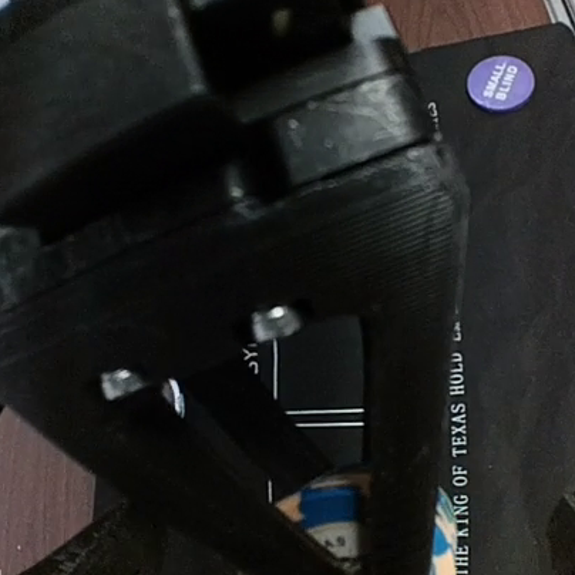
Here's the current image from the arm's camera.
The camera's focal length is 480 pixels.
For the purple disc, what's the left/right correction for the gripper in metres?
=> 0.099 meters to the right
Identify whether the end effector should move up or down in the wrist image to point at the purple disc.
=> up
0.58 meters forward along the gripper axis — would that still leave it short of the purple disc? (yes/no)
=> no
